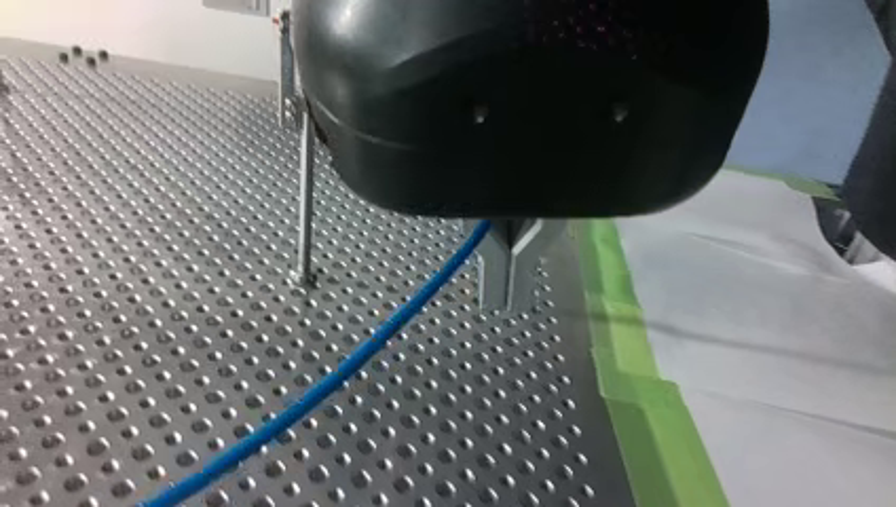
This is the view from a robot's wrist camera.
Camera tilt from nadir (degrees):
60
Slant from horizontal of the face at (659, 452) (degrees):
0
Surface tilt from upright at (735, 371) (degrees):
87
